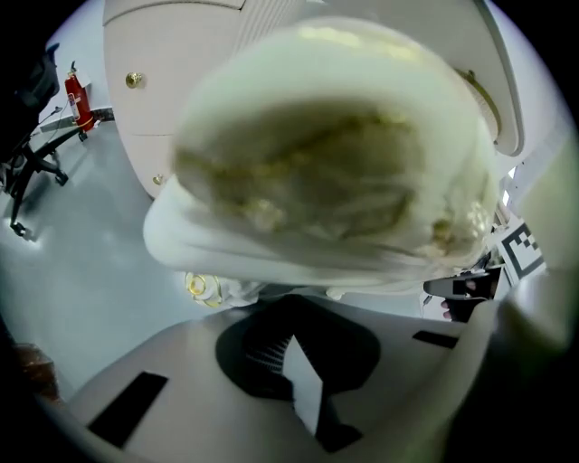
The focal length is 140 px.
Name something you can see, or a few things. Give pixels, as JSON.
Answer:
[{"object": "cushion", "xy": [316, 172]}, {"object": "fire extinguisher", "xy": [77, 94]}]

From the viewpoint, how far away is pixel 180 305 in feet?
0.802
